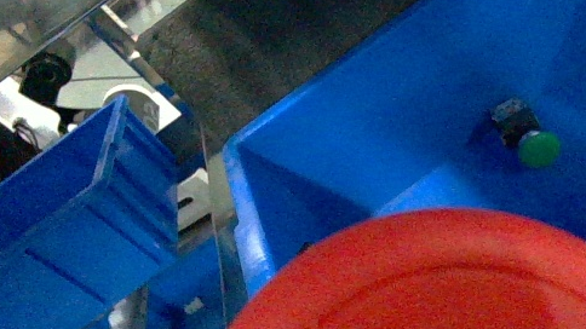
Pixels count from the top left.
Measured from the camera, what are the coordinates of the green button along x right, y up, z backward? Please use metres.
(0.169, 0.000, -0.431)
